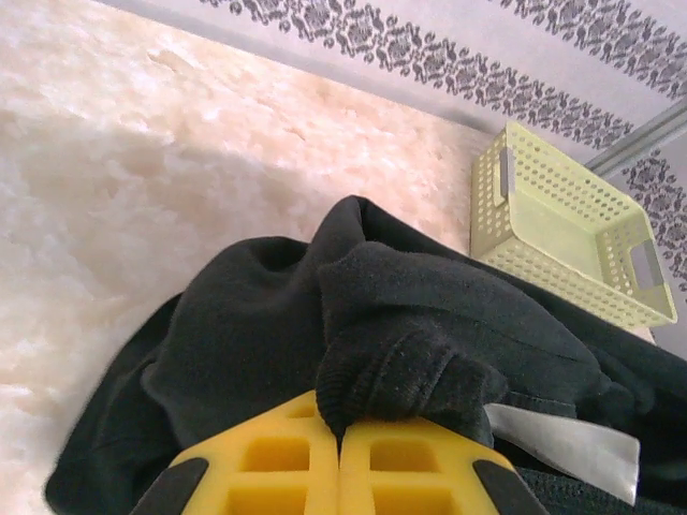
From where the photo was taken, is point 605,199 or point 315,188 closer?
point 315,188

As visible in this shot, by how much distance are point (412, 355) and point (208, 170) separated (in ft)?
1.265

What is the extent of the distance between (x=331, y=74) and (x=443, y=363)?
567mm

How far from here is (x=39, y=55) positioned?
38.7cm

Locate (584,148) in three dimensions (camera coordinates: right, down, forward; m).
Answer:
(0.467, -0.212, 0.788)

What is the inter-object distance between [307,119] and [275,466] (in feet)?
1.599

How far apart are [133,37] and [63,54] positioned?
3.03 inches

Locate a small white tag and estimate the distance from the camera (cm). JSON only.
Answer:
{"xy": [569, 449], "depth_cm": 10.9}

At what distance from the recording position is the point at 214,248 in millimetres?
385

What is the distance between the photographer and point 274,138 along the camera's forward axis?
0.475 meters

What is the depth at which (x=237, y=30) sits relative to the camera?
50.3cm

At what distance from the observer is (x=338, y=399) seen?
7.5 centimetres

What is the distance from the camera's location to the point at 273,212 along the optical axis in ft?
1.414

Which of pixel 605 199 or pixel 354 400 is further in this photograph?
pixel 605 199

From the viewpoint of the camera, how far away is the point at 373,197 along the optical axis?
50.5 cm

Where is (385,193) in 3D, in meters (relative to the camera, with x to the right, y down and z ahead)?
(0.061, -0.083, 0.521)

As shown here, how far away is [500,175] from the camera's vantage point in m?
0.524

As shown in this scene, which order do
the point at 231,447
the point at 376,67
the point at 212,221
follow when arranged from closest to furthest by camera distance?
1. the point at 231,447
2. the point at 212,221
3. the point at 376,67
